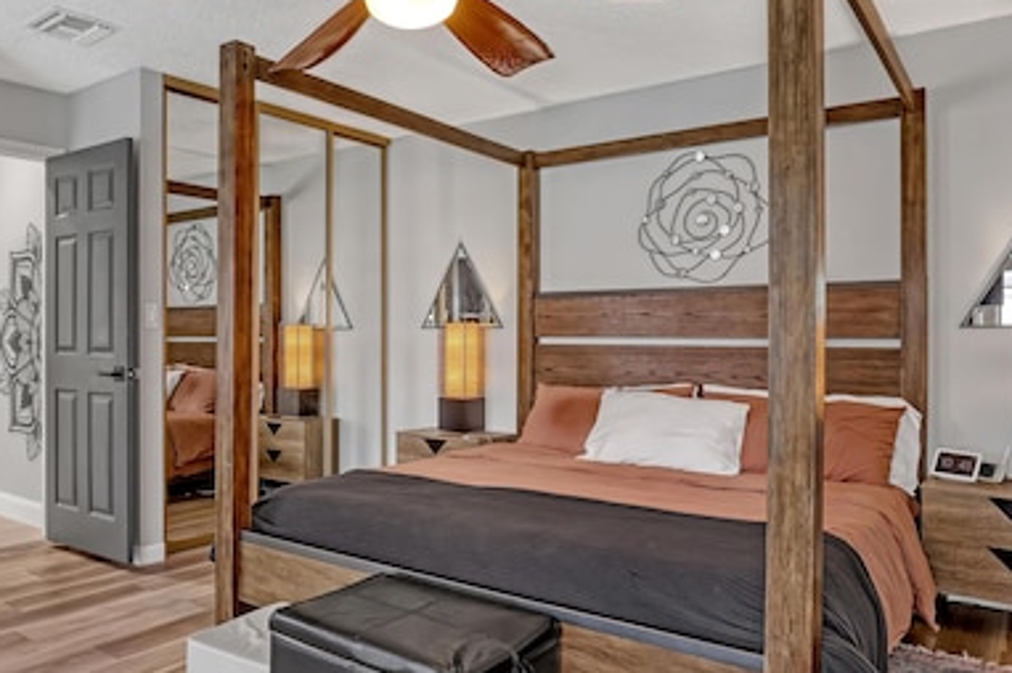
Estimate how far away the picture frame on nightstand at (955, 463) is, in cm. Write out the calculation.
Edge pixels: (932, 460), (981, 468)
True size ~ 20.9 cm
Apparent size = sqrt((981 - 932)**2 + (468 - 460)**2) = 50 px
Focal length ~ 830 px
Distance from the camera = focal length * true size / apparent size = 830 * 20.9 / 50 = 346.9 cm
